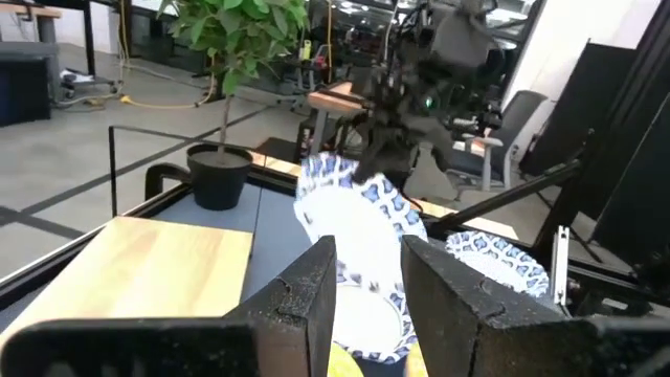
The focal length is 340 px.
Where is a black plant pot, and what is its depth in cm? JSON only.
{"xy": [217, 176], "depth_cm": 62.9}
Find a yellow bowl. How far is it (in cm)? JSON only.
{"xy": [342, 361], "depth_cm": 34.3}
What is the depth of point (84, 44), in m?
4.018
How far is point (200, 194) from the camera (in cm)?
65.1
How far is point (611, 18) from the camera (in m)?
3.529
